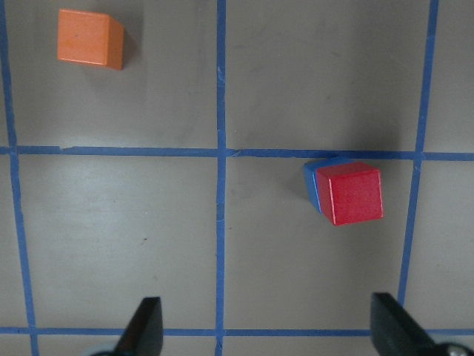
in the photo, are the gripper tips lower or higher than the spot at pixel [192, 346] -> Higher.
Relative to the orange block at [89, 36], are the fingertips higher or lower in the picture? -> Lower.
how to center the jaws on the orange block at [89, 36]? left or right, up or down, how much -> 0.157 m to the left; 0.177 m up.
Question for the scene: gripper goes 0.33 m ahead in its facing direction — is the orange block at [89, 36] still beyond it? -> No.
